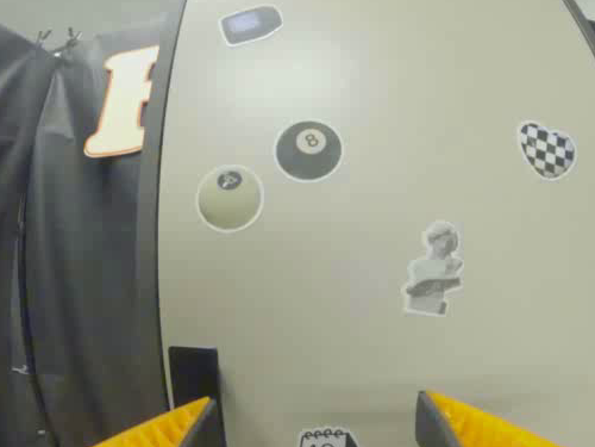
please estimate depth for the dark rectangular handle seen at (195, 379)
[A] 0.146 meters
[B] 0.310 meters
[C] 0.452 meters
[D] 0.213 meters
D
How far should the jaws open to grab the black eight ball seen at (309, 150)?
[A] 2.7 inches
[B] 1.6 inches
B
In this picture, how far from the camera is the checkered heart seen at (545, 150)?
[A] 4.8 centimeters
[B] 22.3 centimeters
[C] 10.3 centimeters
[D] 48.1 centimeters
B
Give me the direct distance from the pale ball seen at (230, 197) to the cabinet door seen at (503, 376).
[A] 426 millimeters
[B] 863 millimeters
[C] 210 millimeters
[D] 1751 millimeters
C
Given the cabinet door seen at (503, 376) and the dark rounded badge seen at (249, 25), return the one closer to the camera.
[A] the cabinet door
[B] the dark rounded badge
A
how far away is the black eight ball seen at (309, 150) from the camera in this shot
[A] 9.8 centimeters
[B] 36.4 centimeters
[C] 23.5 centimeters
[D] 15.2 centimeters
C
